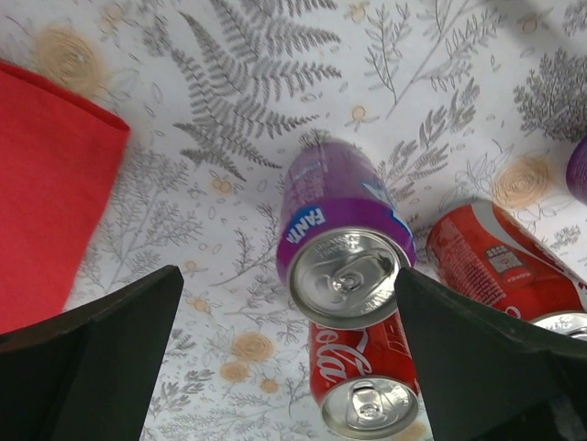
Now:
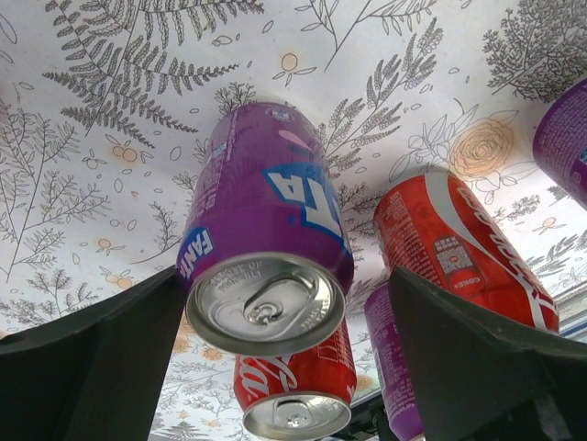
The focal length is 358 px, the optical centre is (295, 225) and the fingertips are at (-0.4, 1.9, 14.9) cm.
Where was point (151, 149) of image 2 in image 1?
[243, 182]
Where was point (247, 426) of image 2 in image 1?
[324, 418]
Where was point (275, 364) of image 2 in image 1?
[351, 352]
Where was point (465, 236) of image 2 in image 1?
[513, 245]
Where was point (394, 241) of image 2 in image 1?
[449, 256]
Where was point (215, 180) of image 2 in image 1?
[311, 186]
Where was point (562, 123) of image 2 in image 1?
out of view
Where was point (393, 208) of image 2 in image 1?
[444, 231]
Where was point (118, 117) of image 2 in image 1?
[222, 156]
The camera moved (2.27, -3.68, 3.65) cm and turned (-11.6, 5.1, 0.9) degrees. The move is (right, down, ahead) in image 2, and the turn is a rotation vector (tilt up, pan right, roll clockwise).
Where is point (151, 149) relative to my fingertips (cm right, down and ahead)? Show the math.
In image 1: (243, 182)
Lens distortion: small
Corrected for the turn = (243, 182) rotated by (11.6, -5.1, -0.9) degrees = (205, 105)
Disparity in x = 205 − 151 = 54 px
Pixels from centre = 205 − 295 = -90 px
Depth = (focal length × move right − pixels from centre × move ahead) / disparity = (358 × 2.27 − (-90) × 3.65) / 54 = (812.66 − (-328.5)) / 54 = 1141.16 / 54 = 21.1 cm
Right of the camera = (x − centre x) × depth / focal length = (151 − 295) × 21.1 / 358 = -8.5 cm
Down from the camera = (y − centre y) × depth / focal length = (149 − 225) × 21.1 / 358 = -4.5 cm
Offset = (right, down, depth) − fingertips = (-8.5, -4.5, 21.1) − (-0.4, 1.9, 14.9) = (-8.1, -6.4, 6.2) cm
Would the fingertips close on that exact spot? no
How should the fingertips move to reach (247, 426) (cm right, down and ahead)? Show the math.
In image 1: (324, 418)
Lens distortion: small
Corrected for the turn = (324, 418) rotated by (11.6, -5.1, -0.9) degrees = (293, 332)
Disparity in y = 332 − 426 = -94 px
Pixels from centre = 332 − 225 = 107 px
Depth = (focal length × move down − pixels from centre × move ahead) / disparity = (358 × (-3.68) − 107 × 3.65) / (-94) = (-1317.44 − 390.55) / (-94) = -1707.99 / (-94) = 18.2 cm
Right of the camera = (x − centre x) × depth / focal length = (247 − 295) × 18.2 / 358 = -2.4 cm
Down from the camera = (y − centre y) × depth / focal length = (426 − 225) × 18.2 / 358 = 10.2 cm
Offset = (right, down, depth) − fingertips = (-2.4, 10.2, 18.2) − (-0.4, 1.9, 14.9) = (-2.0, 8.3, 3.3) cm
Would the fingertips close on that exact spot? no
